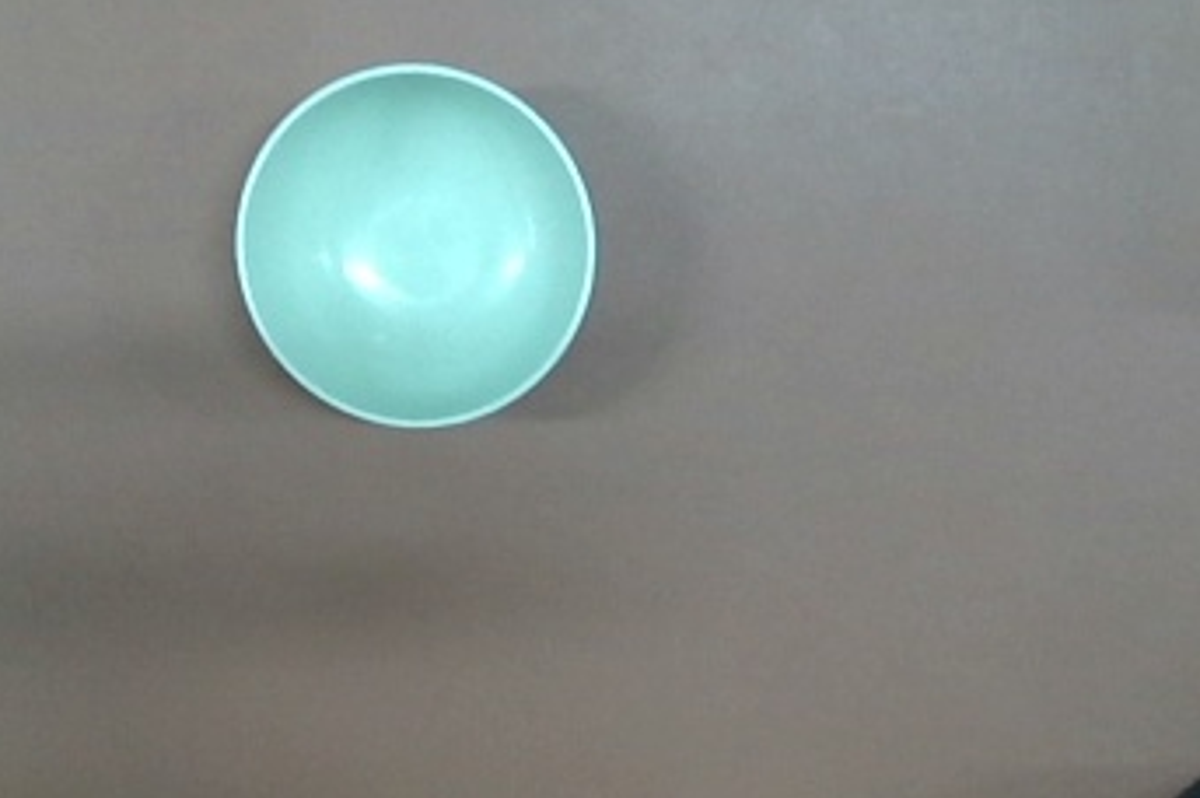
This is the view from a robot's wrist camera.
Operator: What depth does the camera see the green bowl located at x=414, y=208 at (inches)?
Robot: 21.9
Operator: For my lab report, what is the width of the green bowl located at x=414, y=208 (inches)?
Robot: 5.5
